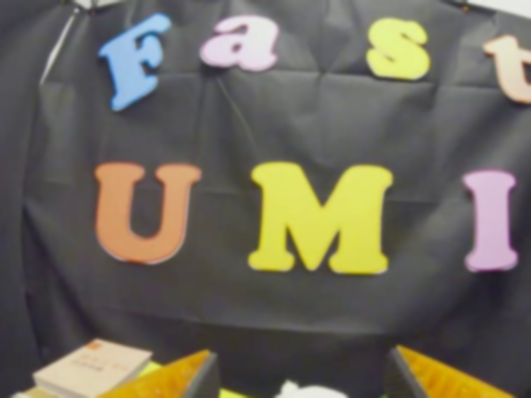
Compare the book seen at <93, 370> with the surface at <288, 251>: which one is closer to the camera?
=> book seen at <93, 370>
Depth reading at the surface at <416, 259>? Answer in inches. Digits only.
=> 30.8
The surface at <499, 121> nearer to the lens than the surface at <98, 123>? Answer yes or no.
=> Yes
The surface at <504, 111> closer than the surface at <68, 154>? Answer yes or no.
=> Yes
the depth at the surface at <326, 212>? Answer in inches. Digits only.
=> 32.9
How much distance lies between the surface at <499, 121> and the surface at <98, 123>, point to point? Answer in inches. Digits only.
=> 47.3
